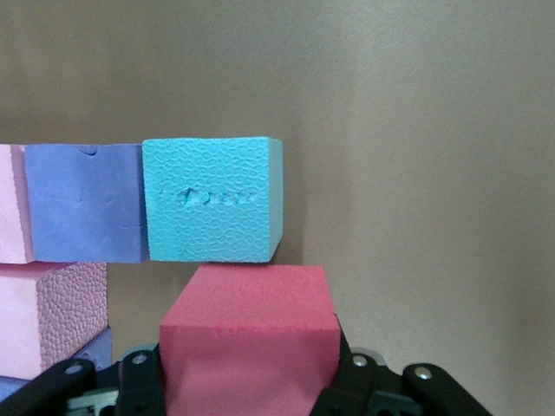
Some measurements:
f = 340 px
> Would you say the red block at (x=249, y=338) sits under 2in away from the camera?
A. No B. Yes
A
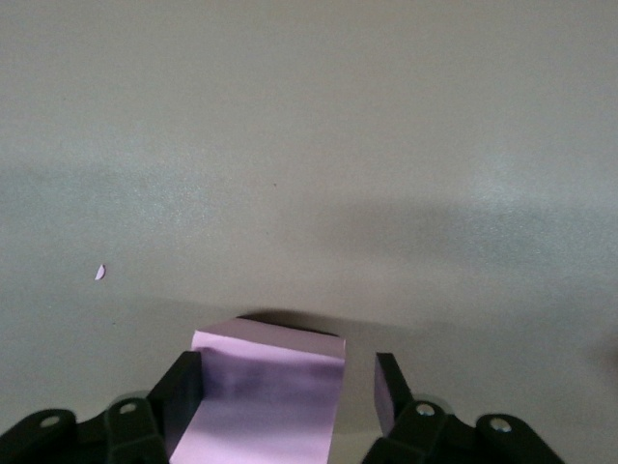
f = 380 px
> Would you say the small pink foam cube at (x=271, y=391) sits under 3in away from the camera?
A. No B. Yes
A
